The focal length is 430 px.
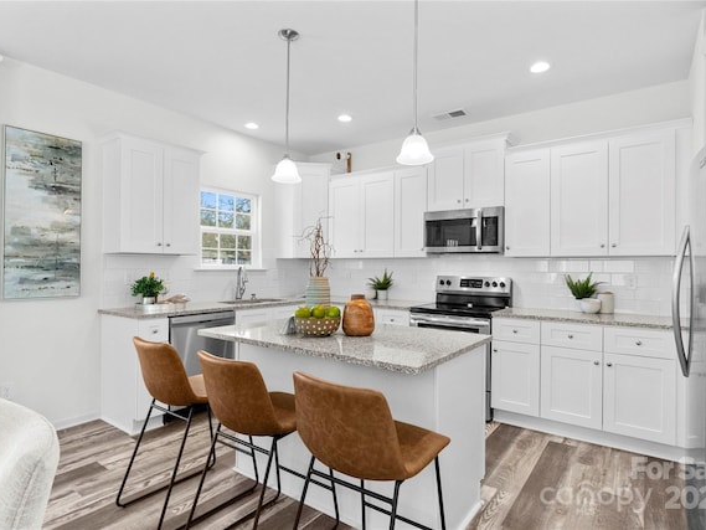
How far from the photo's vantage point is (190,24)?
2663mm

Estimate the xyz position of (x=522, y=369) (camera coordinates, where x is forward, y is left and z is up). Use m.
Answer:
(3.41, -1.37, -0.84)

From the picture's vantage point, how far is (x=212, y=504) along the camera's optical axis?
231cm

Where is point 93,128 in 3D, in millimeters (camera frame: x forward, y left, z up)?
(3613, 2152, 1134)

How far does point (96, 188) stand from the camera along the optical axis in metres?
3.62

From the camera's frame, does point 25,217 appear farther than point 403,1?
Yes

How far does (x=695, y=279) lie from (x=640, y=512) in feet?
4.40

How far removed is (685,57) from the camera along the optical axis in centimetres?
297

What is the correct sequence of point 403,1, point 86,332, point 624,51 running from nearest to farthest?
point 403,1 < point 624,51 < point 86,332

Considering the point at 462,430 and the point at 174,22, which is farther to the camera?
the point at 174,22

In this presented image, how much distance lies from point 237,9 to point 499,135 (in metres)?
2.44

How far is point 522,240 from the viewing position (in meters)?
3.78

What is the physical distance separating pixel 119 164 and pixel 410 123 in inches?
107

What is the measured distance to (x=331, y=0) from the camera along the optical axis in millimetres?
2425

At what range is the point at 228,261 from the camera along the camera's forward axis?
4844 millimetres

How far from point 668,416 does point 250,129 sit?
4445mm

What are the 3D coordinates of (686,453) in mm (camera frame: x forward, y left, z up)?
(1899, -1503, -849)

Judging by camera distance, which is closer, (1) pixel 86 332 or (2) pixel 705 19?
(2) pixel 705 19

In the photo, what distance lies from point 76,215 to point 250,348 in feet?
6.74

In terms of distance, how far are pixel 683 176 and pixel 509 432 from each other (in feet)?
7.55

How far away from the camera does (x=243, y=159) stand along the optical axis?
4.85 meters

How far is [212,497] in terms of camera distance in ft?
7.84

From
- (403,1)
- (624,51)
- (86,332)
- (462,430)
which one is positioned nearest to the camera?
(462,430)
